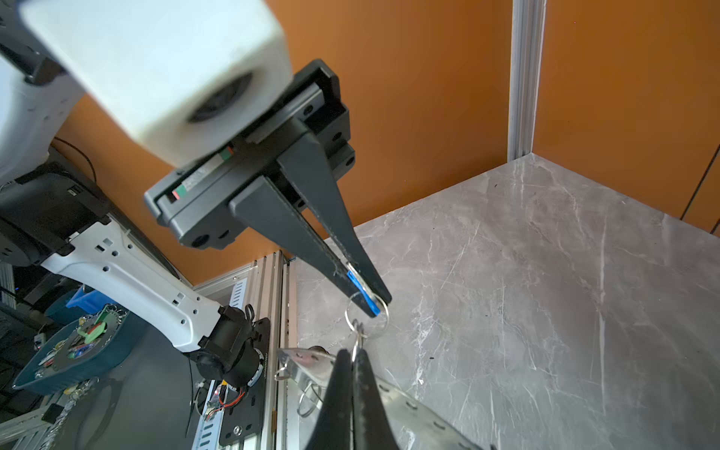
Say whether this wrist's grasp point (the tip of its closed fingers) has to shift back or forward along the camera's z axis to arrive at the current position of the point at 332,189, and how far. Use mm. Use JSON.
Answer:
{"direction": "forward", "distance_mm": 18}

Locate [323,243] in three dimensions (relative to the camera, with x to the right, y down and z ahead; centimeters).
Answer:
(-1.2, 1.1, 11.3)

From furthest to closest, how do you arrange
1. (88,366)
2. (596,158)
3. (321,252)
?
(88,366), (596,158), (321,252)

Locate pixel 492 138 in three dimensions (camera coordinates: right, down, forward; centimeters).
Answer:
(38.2, -20.1, 68.1)

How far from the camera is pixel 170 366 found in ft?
1.77

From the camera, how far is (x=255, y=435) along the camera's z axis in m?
0.39

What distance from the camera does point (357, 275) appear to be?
112 millimetres

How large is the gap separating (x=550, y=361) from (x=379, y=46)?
0.58 metres

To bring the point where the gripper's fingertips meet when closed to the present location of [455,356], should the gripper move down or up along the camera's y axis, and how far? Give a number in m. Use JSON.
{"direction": "down", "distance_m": 0.147}

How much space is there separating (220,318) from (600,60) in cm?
78.4

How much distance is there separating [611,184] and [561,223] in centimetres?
13.9

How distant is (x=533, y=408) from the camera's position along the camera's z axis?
313 millimetres

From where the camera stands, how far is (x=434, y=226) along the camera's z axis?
0.60 metres

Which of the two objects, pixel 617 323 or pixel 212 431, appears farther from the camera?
pixel 212 431

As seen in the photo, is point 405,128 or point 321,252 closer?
point 321,252

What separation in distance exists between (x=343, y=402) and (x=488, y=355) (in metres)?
0.39

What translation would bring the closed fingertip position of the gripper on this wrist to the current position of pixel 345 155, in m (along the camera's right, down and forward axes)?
(-0.002, -0.088, 0.067)

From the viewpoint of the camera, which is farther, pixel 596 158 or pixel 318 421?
pixel 596 158

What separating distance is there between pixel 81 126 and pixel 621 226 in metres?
1.03

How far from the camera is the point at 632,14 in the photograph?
39.5cm

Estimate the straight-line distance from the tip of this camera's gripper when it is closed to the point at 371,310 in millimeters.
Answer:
25

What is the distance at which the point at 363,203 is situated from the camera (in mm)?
704

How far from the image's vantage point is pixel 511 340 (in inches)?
14.74

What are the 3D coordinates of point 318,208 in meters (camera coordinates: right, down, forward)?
(-0.014, -0.004, 0.111)

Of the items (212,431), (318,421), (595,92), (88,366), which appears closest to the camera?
(318,421)

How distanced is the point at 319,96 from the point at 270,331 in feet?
1.69

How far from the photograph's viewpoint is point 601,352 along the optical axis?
0.33 m
